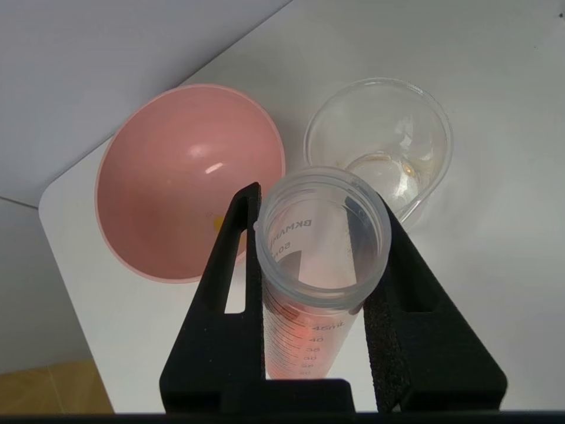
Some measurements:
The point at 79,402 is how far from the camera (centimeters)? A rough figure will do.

About 114 centimetres.

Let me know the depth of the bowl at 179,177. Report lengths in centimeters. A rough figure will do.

Estimated at 34 centimetres.

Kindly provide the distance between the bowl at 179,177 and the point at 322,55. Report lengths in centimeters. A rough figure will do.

I'd say 18 centimetres.

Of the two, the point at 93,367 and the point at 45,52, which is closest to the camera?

That's the point at 45,52.

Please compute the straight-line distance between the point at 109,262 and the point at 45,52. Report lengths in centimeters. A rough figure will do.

Somewhere around 19 centimetres.

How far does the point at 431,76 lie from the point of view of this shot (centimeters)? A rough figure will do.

Close to 33 centimetres.

